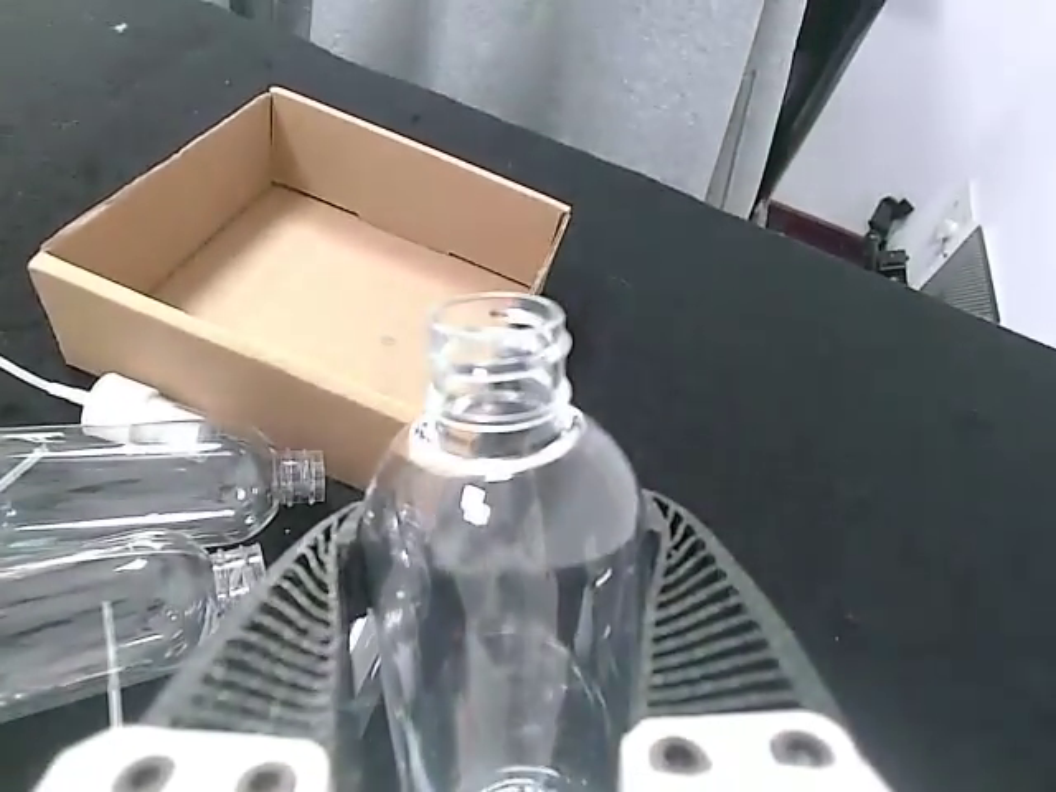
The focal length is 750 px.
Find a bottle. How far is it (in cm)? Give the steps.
Pixel: (75, 482)
Endpoints: (161, 425), (162, 525)
Size in the image = √((162 − 161)² + (525 − 425)²) = 100 px
True size ≈ 3.4 cm
Depth = focal length × true size / size in the image = 750 × 3.4 / 100 = 25.5 cm
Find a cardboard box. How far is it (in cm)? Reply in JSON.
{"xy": [261, 279], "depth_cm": 33.1}
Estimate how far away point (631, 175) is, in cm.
44.3
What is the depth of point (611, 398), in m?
0.328
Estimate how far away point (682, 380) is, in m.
0.344
